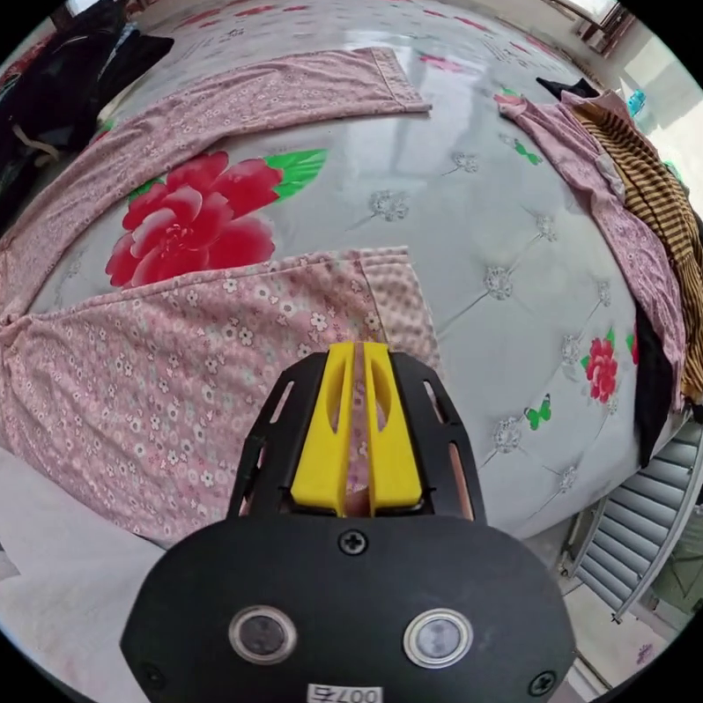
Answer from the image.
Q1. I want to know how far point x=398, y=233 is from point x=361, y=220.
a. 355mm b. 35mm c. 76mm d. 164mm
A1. b

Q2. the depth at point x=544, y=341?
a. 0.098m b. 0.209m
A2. b

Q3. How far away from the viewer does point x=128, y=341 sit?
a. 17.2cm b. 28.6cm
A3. a

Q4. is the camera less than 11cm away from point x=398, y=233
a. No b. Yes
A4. a

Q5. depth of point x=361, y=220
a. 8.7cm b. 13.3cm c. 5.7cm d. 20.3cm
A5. d

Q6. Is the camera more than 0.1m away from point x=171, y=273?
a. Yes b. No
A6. a

